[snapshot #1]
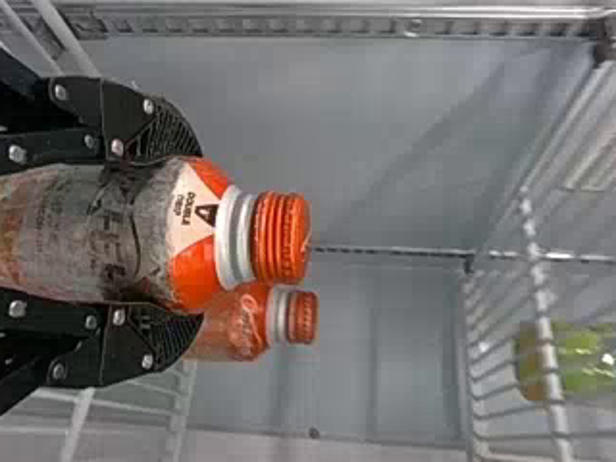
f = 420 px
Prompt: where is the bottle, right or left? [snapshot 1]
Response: Left.

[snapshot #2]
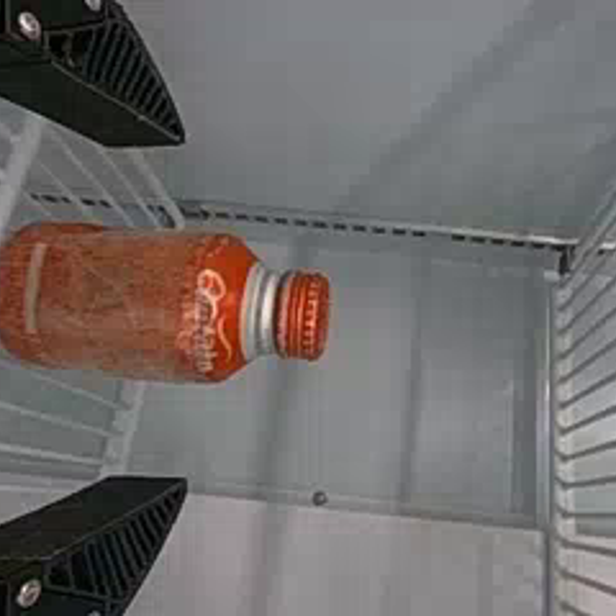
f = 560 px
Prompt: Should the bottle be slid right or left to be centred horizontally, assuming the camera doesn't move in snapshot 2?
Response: Right.

